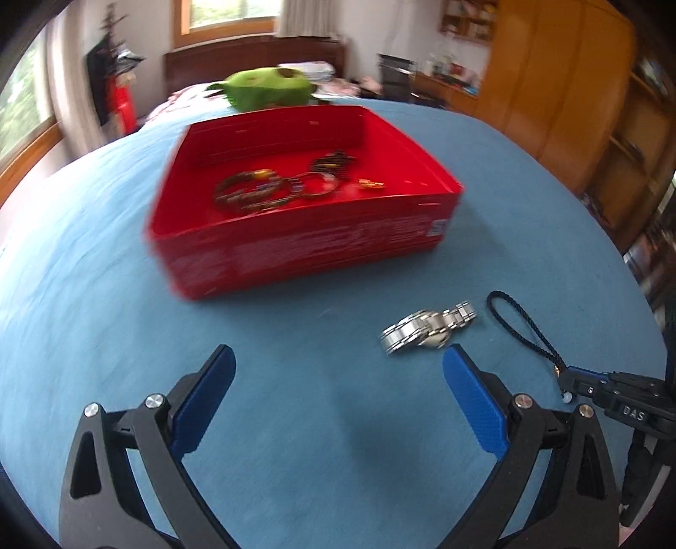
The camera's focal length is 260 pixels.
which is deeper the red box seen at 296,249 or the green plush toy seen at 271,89 The farther one is the green plush toy.
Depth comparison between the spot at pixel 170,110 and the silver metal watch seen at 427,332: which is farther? The farther one is the spot at pixel 170,110.
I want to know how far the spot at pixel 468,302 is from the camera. The camera is 8.3 inches from the spot at pixel 468,302.
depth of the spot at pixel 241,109 Depth: 16.3 inches.
